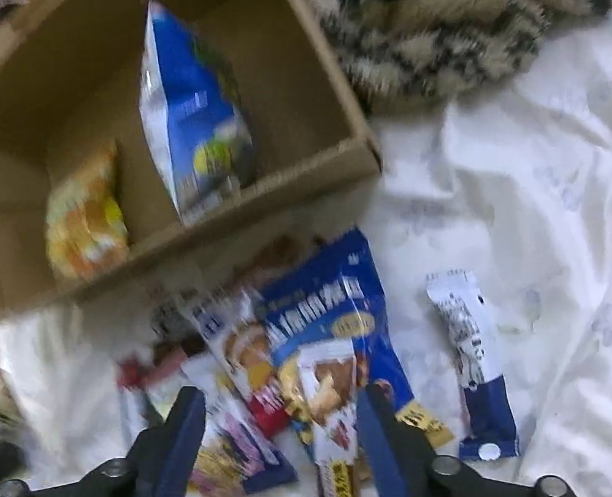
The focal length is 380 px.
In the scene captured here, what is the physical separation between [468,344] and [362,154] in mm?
93

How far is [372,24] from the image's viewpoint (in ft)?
0.634

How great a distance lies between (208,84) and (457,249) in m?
0.144

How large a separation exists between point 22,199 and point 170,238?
22.5 cm

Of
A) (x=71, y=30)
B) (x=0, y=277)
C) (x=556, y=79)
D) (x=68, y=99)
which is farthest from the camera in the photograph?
(x=68, y=99)

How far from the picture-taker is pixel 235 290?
0.214 m

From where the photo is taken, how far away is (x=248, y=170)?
19.2 cm

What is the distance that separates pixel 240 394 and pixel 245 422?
0.059ft

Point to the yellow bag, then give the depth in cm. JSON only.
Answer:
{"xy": [85, 223], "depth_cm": 23.3}

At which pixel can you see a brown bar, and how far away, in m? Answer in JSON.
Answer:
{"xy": [336, 443], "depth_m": 0.141}

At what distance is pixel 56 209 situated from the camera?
24.6cm

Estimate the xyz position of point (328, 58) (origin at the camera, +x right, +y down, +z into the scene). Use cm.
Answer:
(0.9, -7.2, 13.1)

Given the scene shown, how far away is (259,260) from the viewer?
0.220m

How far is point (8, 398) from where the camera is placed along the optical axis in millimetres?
172

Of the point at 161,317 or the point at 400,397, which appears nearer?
the point at 400,397

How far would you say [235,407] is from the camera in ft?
0.616

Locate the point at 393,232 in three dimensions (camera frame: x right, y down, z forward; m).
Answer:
(0.047, -0.009, 0.198)

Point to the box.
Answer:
[186,241]

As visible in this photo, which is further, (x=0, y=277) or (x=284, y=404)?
(x=0, y=277)

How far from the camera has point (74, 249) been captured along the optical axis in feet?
0.781

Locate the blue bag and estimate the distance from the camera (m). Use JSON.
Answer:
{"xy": [192, 119], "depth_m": 0.158}
